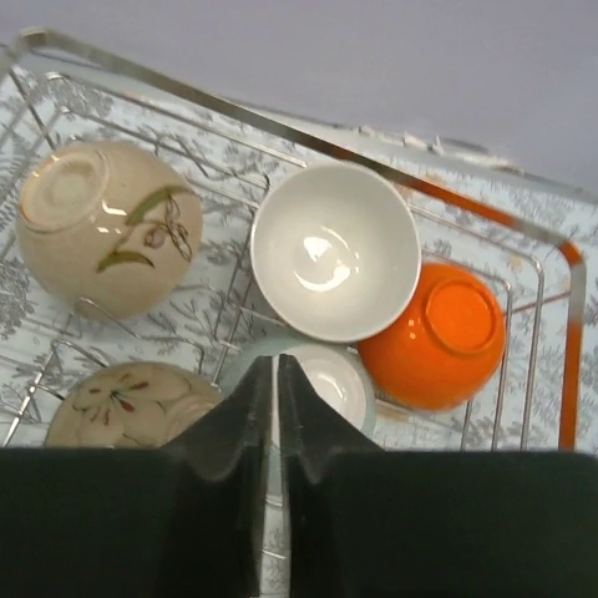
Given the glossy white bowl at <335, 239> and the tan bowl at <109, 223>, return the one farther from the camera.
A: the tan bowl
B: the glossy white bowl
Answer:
B
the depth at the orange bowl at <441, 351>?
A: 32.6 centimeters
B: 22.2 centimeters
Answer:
A
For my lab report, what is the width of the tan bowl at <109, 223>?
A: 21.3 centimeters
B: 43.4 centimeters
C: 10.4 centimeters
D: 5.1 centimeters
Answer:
C
